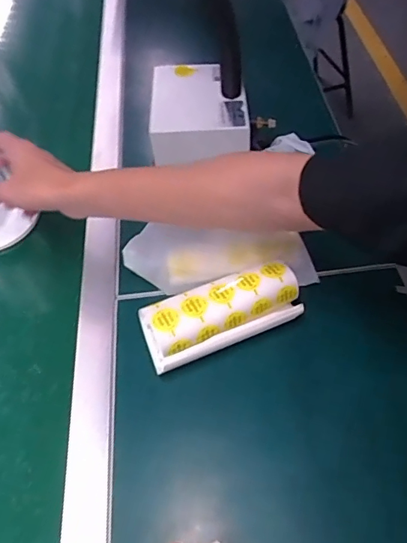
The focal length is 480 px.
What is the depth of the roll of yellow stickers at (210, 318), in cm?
51.7
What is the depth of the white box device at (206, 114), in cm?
65.4
